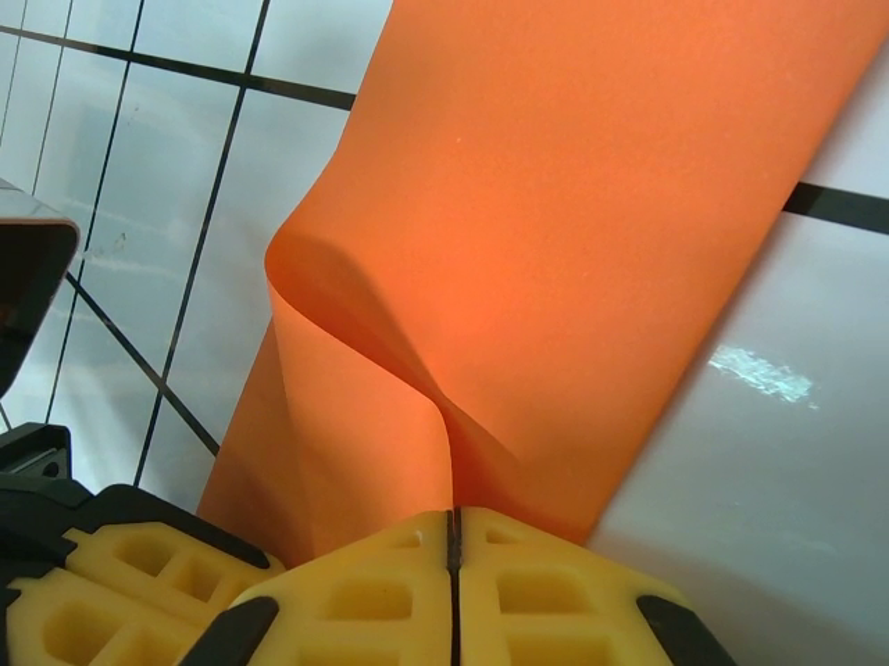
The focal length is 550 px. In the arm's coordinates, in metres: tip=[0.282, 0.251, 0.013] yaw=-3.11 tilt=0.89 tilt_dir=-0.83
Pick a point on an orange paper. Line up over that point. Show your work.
Orange paper: pixel (557, 181)
Spot straight below the gripper: (474, 536)
Offset right in the picture ≈ 0.022 m
Offset up in the picture ≈ 0.058 m
Picture right, in the arm's axes = (cos(yaw), sin(yaw)) = (cos(-3.11), sin(-3.11)) = (-1.000, -0.032)
Picture up, in the arm's axes = (-sin(yaw), cos(yaw)) = (0.032, -1.000)
Move = offset right × picture right + offset up × picture up = 0.022 × (-1.000, -0.032) + 0.058 × (0.032, -1.000) = (-0.020, -0.059) m
Goal = tip + move = (0.282, 0.251) + (-0.020, -0.059) = (0.262, 0.192) m
Length of the move = √((-0.020)² + (-0.059)²) = 0.062 m
Already lined up (within 0.02 m)? 0.062 ≥ 0.02, so no
